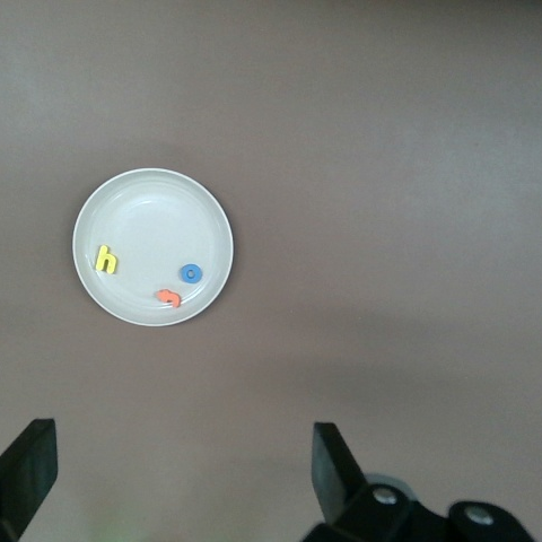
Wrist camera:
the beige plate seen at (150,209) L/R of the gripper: left
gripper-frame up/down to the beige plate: 94 mm up
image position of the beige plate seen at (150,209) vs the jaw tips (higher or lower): higher
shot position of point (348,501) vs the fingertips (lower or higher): lower
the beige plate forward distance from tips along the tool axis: 404 mm
